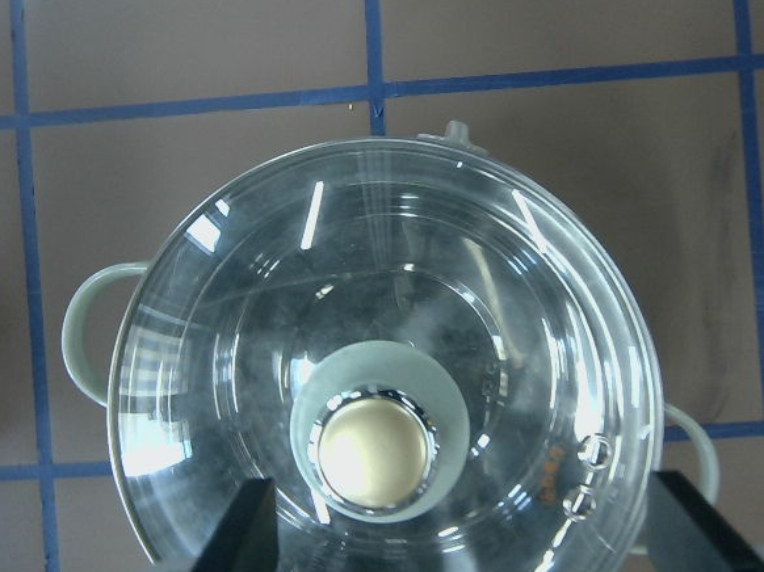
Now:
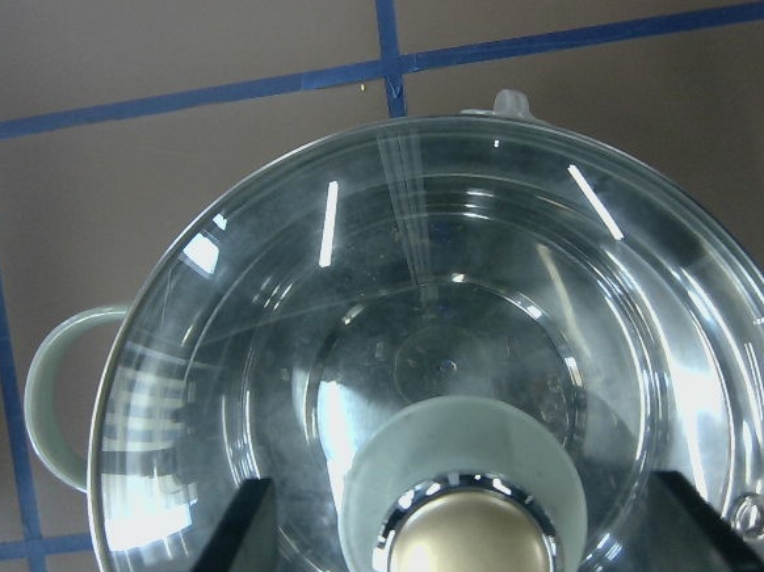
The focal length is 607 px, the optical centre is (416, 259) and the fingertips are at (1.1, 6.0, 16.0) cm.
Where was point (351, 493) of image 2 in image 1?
[301, 406]
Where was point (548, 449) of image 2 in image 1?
[446, 385]
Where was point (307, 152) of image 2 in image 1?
[294, 156]
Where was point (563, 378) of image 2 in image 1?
[490, 352]
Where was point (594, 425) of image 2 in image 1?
[511, 396]
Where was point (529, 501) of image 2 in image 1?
[425, 417]
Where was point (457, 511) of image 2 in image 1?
[371, 412]
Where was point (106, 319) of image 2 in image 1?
[130, 273]
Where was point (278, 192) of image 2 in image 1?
[268, 185]
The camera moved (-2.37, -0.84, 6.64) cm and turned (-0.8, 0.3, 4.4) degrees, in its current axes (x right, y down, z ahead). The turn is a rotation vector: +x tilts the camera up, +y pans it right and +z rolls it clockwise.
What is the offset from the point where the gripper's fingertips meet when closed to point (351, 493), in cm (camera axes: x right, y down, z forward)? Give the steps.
Same point in image 1: (301, 406)
Lens distortion: small
Corrected for the turn = (301, 406) rotated by (0.8, -0.3, -4.4) degrees = (309, 406)
Parallax in y = 406 - 493 = -87 px
Pixels from centre = 406 - 259 = 147 px
Depth = (focal length * move down - pixels from centre * move ahead) / parallax = (607 * (-0.84) - 147 * 6.64) / (-87) = (-509.88 - 976.08) / (-87) = -1485.96 / (-87) = 17.1 cm
Right of the camera = (x - centre x) * depth / focal length = (351 - 416) * 17.1 / 607 = -1.8 cm
Down from the camera = (y - centre y) * depth / focal length = (493 - 259) * 17.1 / 607 = 6.6 cm
Offset = (right, down, depth) - fingertips = (-1.8, 6.6, 17.1) - (1.1, 6.0, 16.0) = (-2.9, 0.6, 1.1) cm
Between the fingers? maybe
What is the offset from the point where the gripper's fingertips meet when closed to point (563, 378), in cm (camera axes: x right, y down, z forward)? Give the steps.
Same point in image 1: (490, 352)
Lens distortion: small
Corrected for the turn = (490, 352) rotated by (0.8, -0.3, -4.4) degrees = (493, 337)
Parallax in x = 493 - 563 = -70 px
Pixels from centre = 493 - 416 = 77 px
Depth = (focal length * move right - pixels from centre * move ahead) / parallax = (607 * (-2.37) - 77 * 6.64) / (-70) = (-1438.59 - 511.28) / (-70) = -1949.87 / (-70) = 27.9 cm
Right of the camera = (x - centre x) * depth / focal length = (563 - 416) * 27.9 / 607 = 6.8 cm
Down from the camera = (y - centre y) * depth / focal length = (378 - 259) * 27.9 / 607 = 5.5 cm
Offset = (right, down, depth) - fingertips = (6.8, 5.5, 27.9) - (1.1, 6.0, 16.0) = (5.7, -0.5, 11.9) cm
Between the fingers? no
